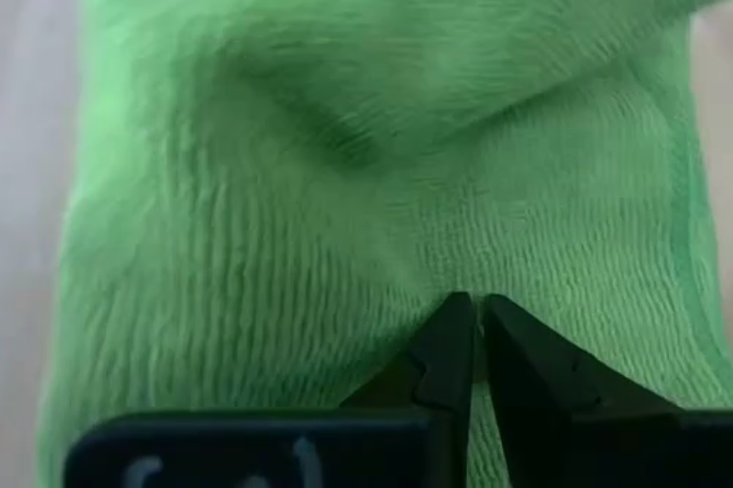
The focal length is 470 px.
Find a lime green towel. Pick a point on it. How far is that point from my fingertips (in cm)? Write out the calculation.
Where the fingertips would meet: at (479, 313), depth ≈ 11.0 cm
Lime green towel: at (384, 137), depth ≈ 11.0 cm
Forward = object depth − fingertip depth = 11.0 − 11.0 = 0.0 cm
Right of the fingertips ≈ -2.2 cm
Down from the fingertips ≈ -4.1 cm
Total distance = √(forward² + right² + down²) = √(0.0² + (-2.2)² + (-4.1)²) = 4.7 cm
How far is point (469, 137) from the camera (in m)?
0.12
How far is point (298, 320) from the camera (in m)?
0.10
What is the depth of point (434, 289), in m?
0.11
